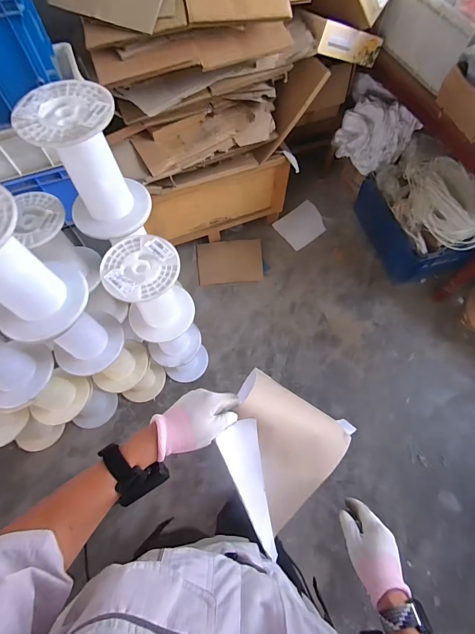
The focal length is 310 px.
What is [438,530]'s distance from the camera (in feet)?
4.420

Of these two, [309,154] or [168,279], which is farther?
[309,154]

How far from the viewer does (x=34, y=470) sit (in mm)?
1388

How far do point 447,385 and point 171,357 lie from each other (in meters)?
1.402

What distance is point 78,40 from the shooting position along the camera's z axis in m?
1.101

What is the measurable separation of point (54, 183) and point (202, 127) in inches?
26.96

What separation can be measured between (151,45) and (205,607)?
1468 mm

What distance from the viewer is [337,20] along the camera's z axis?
1.241 m

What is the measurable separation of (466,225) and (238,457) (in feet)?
5.660

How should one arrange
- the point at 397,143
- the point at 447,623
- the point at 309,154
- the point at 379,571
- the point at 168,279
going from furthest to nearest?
1. the point at 309,154
2. the point at 397,143
3. the point at 447,623
4. the point at 168,279
5. the point at 379,571

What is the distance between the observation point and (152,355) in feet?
4.281

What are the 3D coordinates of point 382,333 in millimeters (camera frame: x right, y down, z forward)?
(783, 87, 1697)

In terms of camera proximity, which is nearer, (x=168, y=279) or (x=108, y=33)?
(x=168, y=279)

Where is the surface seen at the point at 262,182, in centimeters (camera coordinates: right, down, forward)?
(13.0, -71.6, 166.8)

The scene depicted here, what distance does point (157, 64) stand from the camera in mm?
1126

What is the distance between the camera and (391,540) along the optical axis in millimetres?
503

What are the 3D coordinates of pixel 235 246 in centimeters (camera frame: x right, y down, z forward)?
(-1.1, -42.5, 190.7)

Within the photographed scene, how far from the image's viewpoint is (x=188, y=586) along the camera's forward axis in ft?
0.933

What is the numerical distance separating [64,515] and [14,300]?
531 millimetres

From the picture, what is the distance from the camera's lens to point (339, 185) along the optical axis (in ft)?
6.626

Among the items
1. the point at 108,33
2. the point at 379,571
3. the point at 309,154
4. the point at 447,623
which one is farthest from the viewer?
the point at 309,154

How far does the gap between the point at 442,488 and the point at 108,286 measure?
5.332ft
